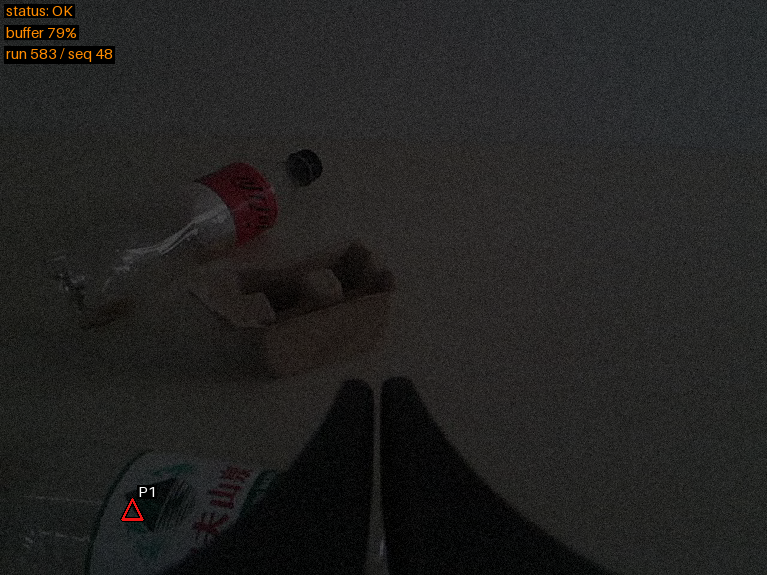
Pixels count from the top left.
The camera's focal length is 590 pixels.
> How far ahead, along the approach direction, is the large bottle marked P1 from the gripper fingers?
About 8.3 cm.
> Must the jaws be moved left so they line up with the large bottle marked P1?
Yes.
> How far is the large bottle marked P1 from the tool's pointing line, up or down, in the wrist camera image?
Down by 9.8 cm.
